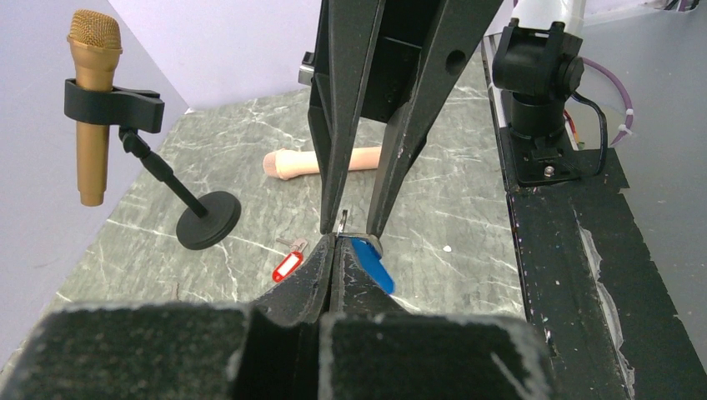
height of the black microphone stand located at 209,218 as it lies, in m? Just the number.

0.252

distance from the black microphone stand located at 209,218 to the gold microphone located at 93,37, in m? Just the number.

0.281

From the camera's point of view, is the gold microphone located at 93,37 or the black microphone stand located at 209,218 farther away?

black microphone stand

